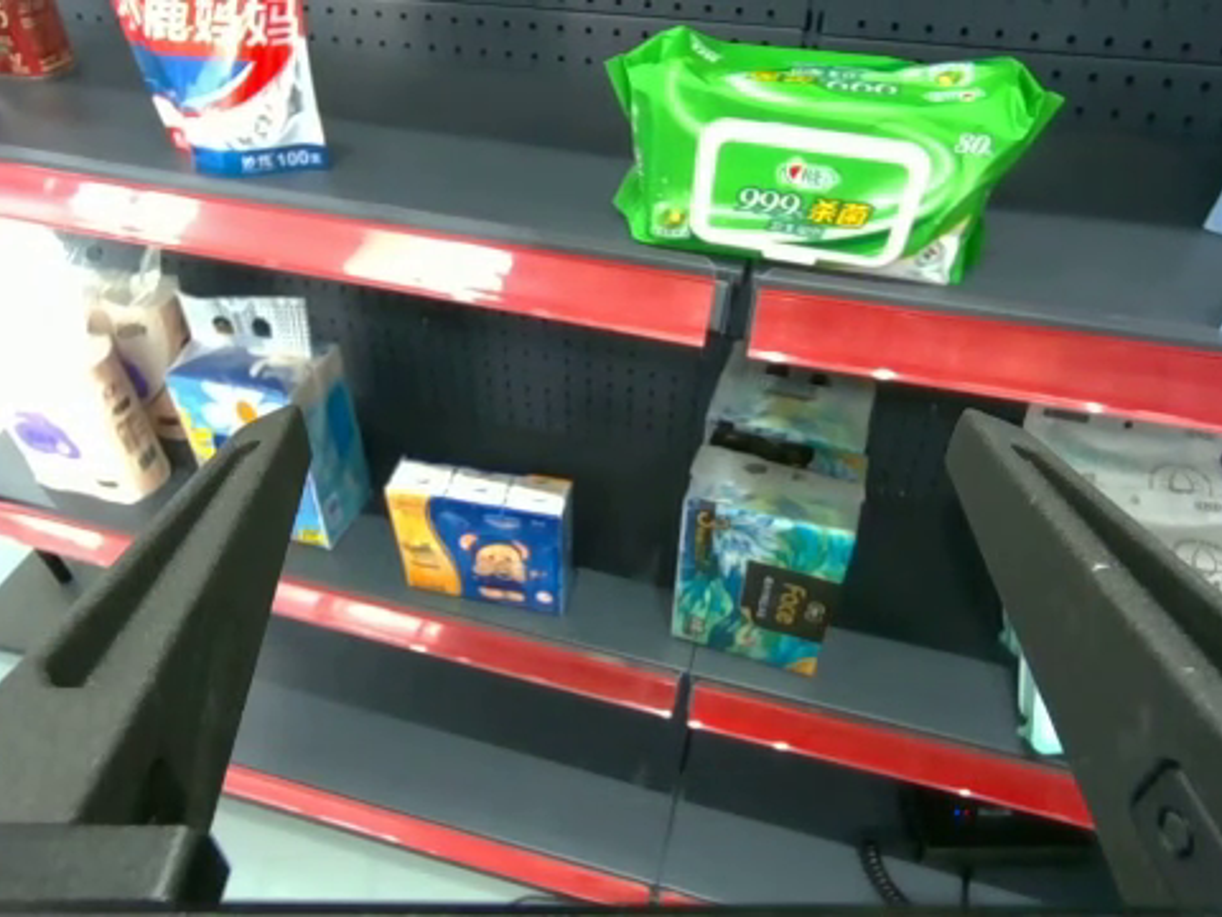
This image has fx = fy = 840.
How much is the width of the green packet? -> roughly 10.8 cm
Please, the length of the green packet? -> roughly 18.7 cm
